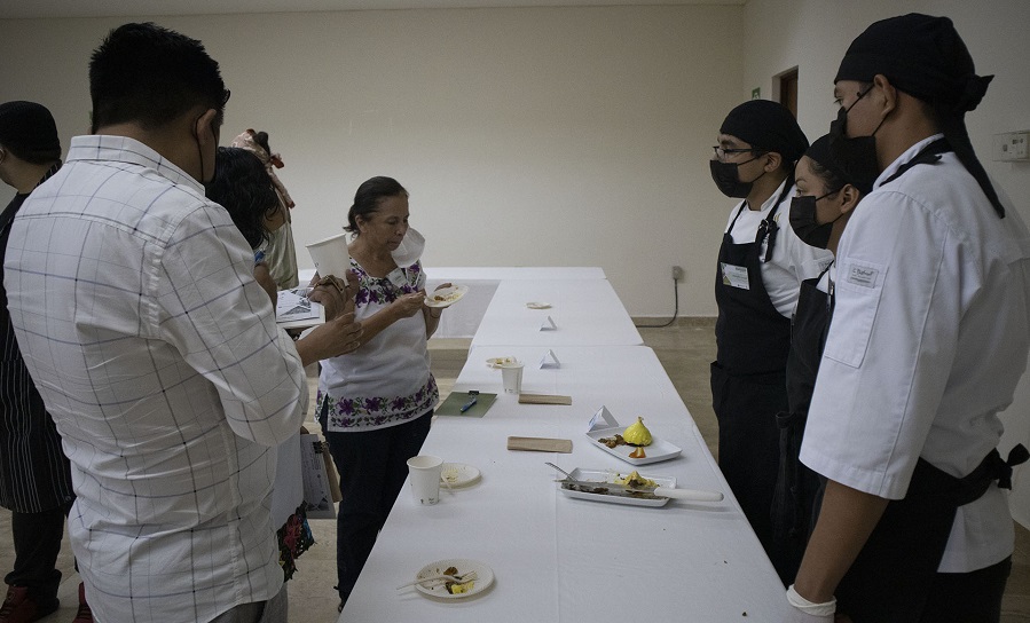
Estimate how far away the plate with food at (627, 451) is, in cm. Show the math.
Endpoints: (586, 434), (682, 451)
Physical size ≈ 25.8 cm
Size in the image = √((682 - 586)² + (451 - 434)²) = 97 px
Focal length ≈ 750 px
Depth = focal length × physical size / size in the image = 750 × 25.8 / 97 = 199.5 cm
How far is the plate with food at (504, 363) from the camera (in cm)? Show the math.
Endpoints: (486, 364), (520, 362)
Physical size ≈ 13.0 cm
Size in the image = √((520 - 486)² + (364 - 362)²) = 34 px
Depth = focal length × physical size / size in the image = 750 × 13.0 / 34 = 286.8 cm
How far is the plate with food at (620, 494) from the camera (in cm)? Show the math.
Endpoints: (559, 488), (671, 500)
Physical size ≈ 25.7 cm
Size in the image = √((671 - 559)² + (500 - 488)²) = 113 px
Depth = focal length × physical size / size in the image = 750 × 25.7 / 113 = 170.6 cm
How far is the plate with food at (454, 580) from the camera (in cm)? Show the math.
Endpoints: (413, 581), (495, 581)
Physical size ≈ 14.7 cm
Size in the image = 495 - 413 = 82 px
Depth = focal length × physical size / size in the image = 750 × 14.7 / 82 = 134.5 cm
